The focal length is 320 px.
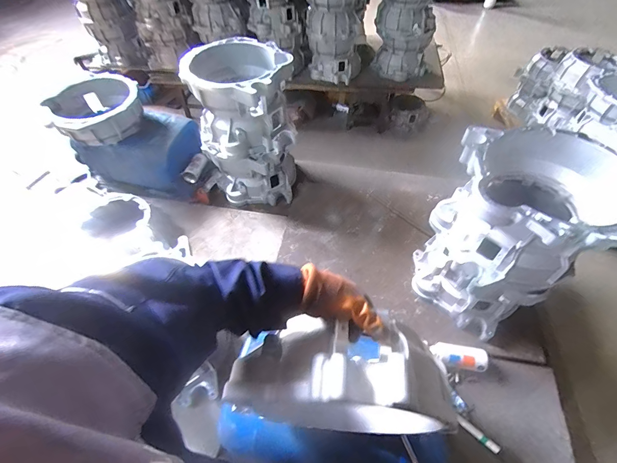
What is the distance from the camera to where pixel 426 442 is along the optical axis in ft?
1.846

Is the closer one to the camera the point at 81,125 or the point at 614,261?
the point at 81,125

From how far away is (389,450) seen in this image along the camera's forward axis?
0.582 m

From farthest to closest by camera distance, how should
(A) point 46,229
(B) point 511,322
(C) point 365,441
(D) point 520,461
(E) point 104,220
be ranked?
1. (A) point 46,229
2. (E) point 104,220
3. (B) point 511,322
4. (D) point 520,461
5. (C) point 365,441

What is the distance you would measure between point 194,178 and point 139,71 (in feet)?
4.416

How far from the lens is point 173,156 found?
1.315m

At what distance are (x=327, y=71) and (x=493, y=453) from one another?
2.030m

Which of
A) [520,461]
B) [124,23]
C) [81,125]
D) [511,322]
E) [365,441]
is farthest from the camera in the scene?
[124,23]

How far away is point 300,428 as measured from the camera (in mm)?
628

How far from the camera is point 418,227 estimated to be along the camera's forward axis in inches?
49.41

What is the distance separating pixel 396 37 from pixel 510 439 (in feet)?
6.747

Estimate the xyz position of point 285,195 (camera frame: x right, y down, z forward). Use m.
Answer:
(-0.095, -0.153, 1.355)

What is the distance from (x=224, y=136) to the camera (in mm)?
1123

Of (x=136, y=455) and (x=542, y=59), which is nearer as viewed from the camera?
(x=136, y=455)

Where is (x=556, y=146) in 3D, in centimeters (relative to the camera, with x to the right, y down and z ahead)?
(59.8, -20.5, 77.8)

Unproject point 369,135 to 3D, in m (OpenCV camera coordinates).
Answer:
(0.464, -0.725, 2.430)

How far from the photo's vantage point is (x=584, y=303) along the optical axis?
159.4 centimetres

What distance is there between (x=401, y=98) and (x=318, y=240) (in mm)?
1775

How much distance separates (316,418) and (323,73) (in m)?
1.998

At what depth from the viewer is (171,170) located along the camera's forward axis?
4.413ft

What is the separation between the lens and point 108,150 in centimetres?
127.7

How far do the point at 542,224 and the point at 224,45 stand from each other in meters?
1.074

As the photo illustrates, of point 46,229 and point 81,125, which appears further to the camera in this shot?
point 46,229
